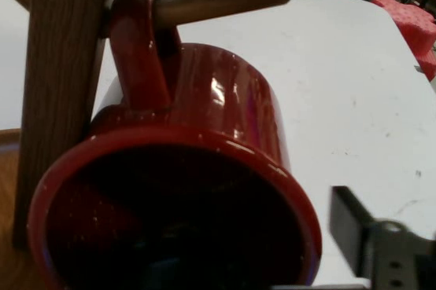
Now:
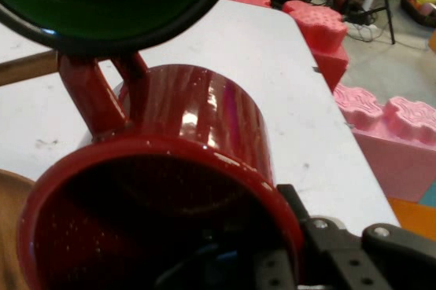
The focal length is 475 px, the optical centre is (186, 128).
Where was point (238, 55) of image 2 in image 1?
[332, 45]
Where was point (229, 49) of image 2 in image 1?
[323, 39]
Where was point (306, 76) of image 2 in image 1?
[409, 75]
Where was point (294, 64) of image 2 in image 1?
[394, 60]
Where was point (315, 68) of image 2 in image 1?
[417, 68]
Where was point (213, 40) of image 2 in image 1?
[305, 28]
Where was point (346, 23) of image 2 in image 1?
hidden
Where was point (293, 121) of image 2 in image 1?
[399, 122]
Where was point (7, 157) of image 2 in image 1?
hidden
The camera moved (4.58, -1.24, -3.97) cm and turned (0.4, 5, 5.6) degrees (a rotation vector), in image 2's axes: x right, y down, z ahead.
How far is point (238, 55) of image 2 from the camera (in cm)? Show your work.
Same point in image 1: (332, 45)
Lens distortion: small
With the camera's turn undone = (332, 45) rotated by (-0.4, -5, -5.6) degrees = (279, 39)
Parallax in x = 279 - 238 = 41 px
Pixels from centre = 279 - 186 = 93 px
Depth = (focal length * move right - pixels from centre * move ahead) / parallax = (475 * 4.58 - 93 * (-3.97)) / 41 = (2175.5 - (-369.21)) / 41 = 2544.71 / 41 = 62.1 cm
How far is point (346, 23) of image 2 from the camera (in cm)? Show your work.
Same point in image 1: hidden, so can't triangulate
Depth ≈ 258.2 cm
